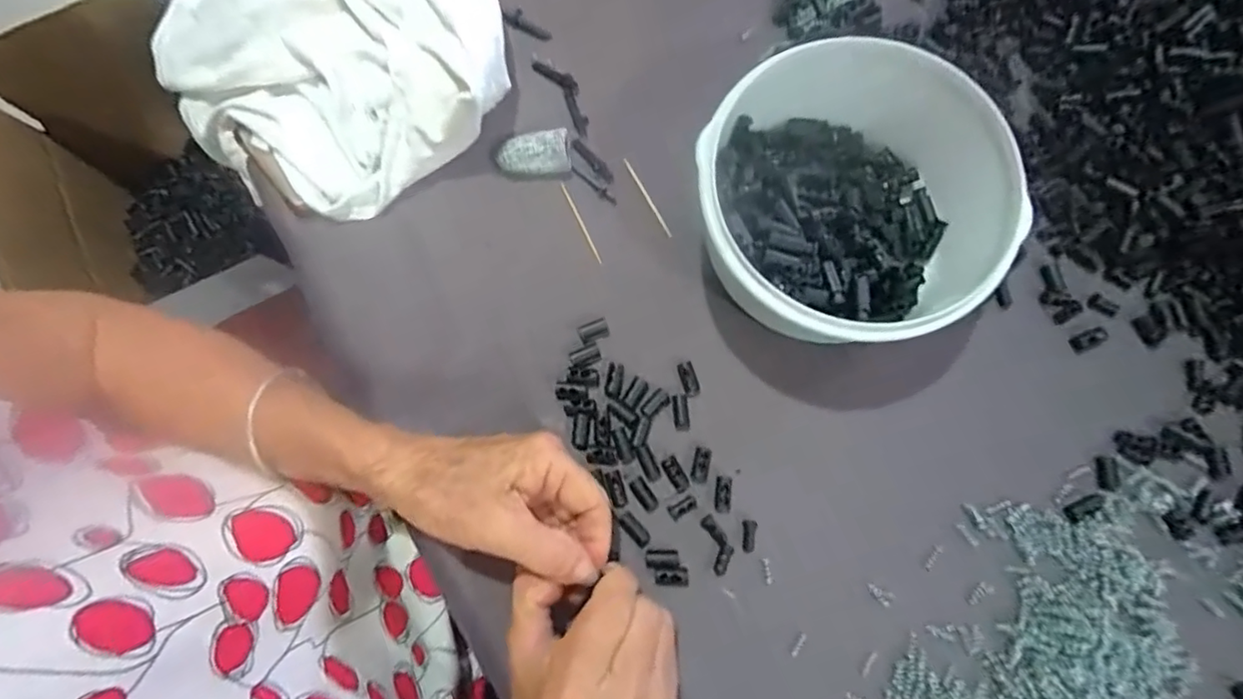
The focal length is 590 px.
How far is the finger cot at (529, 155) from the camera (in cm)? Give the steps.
Edge pixels: (495, 160), (568, 150)
Physical size ≈ 4.8 cm
Size in the image = √((568 - 495)² + (160 - 150)²) = 74 px
Depth = focal length · physical size / size in the image = 590 · 4.8 / 74 = 38.3 cm
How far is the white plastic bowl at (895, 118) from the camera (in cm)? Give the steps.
Edge pixels: (698, 188), (1028, 188)
Physical size ≈ 18.6 cm
Size in the image = 1028 - 698 = 330 px
Depth = focal length · physical size / size in the image = 590 · 18.6 / 330 = 33.3 cm
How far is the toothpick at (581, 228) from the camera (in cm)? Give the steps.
Edge pixels: (561, 184), (600, 264)
Physical size ≈ 5.7 cm
Size in the image = √((600 - 561)² + (264 - 184)²) = 89 px
Depth = focal length · physical size / size in the image = 590 · 5.7 / 89 = 37.8 cm
